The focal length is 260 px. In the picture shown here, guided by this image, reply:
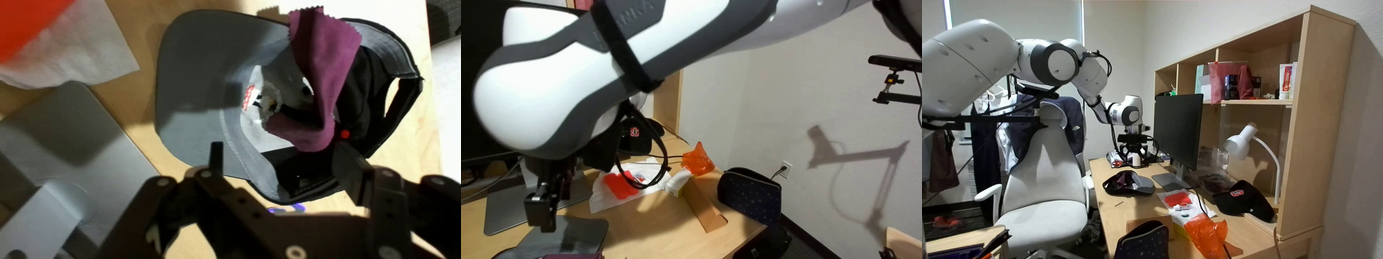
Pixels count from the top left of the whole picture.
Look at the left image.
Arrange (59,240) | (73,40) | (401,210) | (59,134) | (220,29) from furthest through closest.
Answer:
(59,240)
(59,134)
(73,40)
(220,29)
(401,210)

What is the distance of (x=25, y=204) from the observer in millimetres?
310

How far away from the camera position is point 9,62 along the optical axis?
0.266 m

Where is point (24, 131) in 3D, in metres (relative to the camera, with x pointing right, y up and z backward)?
(-0.239, -0.001, -0.305)

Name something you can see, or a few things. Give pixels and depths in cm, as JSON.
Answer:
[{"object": "grey hat", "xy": [194, 79], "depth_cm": 27.6}]

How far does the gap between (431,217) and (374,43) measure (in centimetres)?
19.9

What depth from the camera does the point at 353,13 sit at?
262 millimetres

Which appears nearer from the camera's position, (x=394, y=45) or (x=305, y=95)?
(x=394, y=45)

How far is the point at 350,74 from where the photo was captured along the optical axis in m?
0.268

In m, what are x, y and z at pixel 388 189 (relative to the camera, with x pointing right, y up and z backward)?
(0.060, -0.023, -0.102)

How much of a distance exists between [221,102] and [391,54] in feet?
0.578

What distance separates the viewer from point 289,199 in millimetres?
290

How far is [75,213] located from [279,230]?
0.370 meters

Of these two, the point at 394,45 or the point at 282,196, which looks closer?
the point at 394,45

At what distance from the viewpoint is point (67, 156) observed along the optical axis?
323mm

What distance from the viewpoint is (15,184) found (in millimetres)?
336

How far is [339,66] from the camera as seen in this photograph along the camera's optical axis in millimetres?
203
